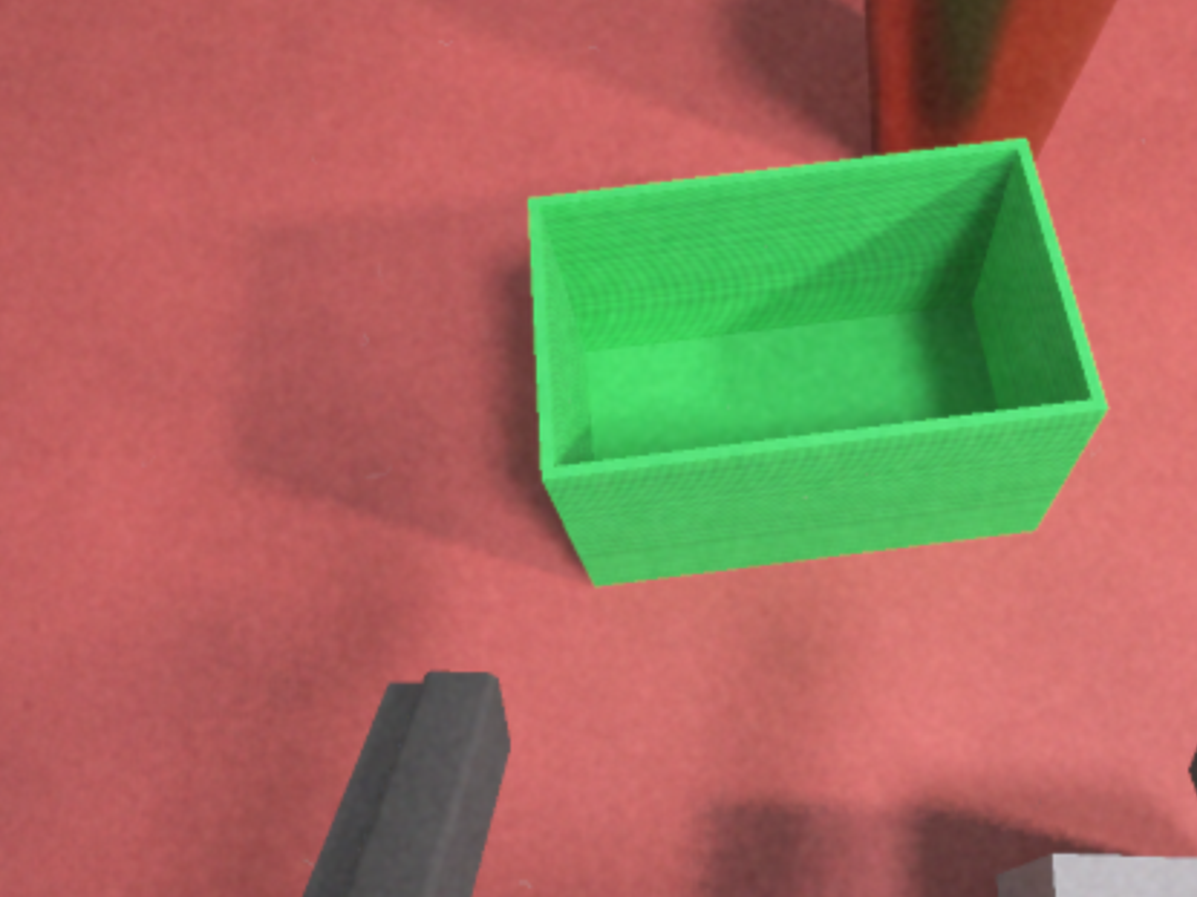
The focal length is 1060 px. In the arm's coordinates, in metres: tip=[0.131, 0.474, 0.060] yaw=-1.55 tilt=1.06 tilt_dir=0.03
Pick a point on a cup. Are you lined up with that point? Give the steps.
Cup: pixel (999, 7)
Going straight down, the gripper lands at: (816, 835)
Offset right in the picture ≈ 0.035 m
Offset up in the picture ≈ 0.154 m
Picture right, in the arm's axes = (cos(yaw), sin(yaw)) = (cos(-1.55), sin(-1.55)) = (0.021, -1.000)
Picture up, in the arm's axes = (-sin(yaw), cos(yaw)) = (1.000, 0.021)
Move = offset right * picture right + offset up * picture up = 0.035 * (0.021, -1.000) + 0.154 * (1.000, 0.021) = (0.155, -0.032) m
Goal = tip + move = (0.131, 0.474) + (0.155, -0.032) = (0.286, 0.442) m
Distance to move = sqrt(0.155^2 + (-0.032)^2) = 0.158 m
Lined up (within 0.02 m)? 0.158 >= 0.02, so no
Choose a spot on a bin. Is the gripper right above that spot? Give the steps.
Bin: pixel (806, 353)
Going straight down, the gripper lands at: (816, 835)
Offset right in the picture ≈ -0.003 m
Offset up in the picture ≈ 0.115 m
Picture right, in the arm's axes = (cos(yaw), sin(yaw)) = (cos(-1.55), sin(-1.55)) = (0.021, -1.000)
Picture up, in the arm's axes = (-sin(yaw), cos(yaw)) = (1.000, 0.021)
Move = offset right * picture right + offset up * picture up = -0.003 * (0.021, -1.000) + 0.115 * (1.000, 0.021) = (0.115, 0.005) m
Goal = tip + move = (0.131, 0.474) + (0.115, 0.005) = (0.246, 0.479) m
Distance to move = sqrt(0.115^2 + 0.005^2) = 0.115 m
Lined up (within 0.02 m)? 0.115 >= 0.02, so no
